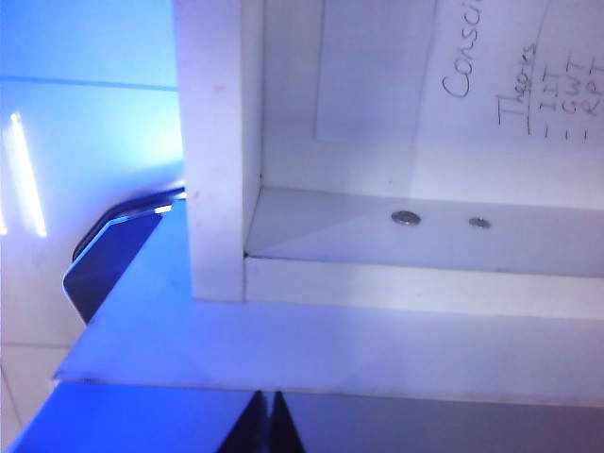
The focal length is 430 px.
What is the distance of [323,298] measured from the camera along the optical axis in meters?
0.189

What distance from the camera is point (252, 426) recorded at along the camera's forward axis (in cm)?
8.5

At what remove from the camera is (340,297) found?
0.619ft

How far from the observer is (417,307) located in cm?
19.1

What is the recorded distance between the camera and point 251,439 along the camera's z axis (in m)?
0.082
